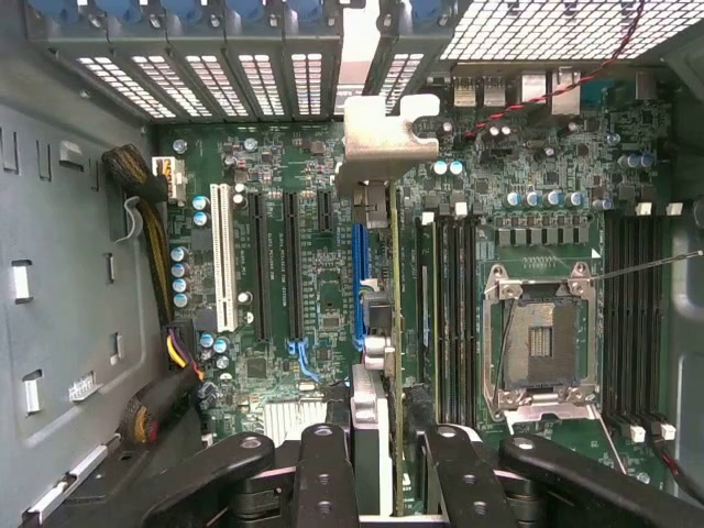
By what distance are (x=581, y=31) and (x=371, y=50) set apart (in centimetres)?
10.8

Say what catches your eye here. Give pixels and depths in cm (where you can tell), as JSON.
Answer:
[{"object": "gpu", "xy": [374, 275]}, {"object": "motherboard", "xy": [297, 275], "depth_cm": 26.4}]

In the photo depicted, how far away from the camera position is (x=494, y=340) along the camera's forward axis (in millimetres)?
277

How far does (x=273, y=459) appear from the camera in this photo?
10.2 centimetres

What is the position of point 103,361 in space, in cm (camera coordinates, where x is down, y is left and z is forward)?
(4.2, 11.2, 19.5)

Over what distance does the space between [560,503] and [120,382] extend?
0.196 metres

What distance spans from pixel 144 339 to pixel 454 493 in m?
0.208

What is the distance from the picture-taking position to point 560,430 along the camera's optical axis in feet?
0.936

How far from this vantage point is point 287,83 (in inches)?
7.77

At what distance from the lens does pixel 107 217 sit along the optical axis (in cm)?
20.3

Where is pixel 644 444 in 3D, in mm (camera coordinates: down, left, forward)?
(119, -199, 290)

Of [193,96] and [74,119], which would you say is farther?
[193,96]

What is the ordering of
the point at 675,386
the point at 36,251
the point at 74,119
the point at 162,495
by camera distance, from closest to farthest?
the point at 162,495, the point at 36,251, the point at 74,119, the point at 675,386

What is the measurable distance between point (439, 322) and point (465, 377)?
0.040m

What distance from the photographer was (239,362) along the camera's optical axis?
0.269m

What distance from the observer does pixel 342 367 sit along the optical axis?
0.896ft

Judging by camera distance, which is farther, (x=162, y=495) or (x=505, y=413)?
(x=505, y=413)

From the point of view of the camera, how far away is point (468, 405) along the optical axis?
277 millimetres
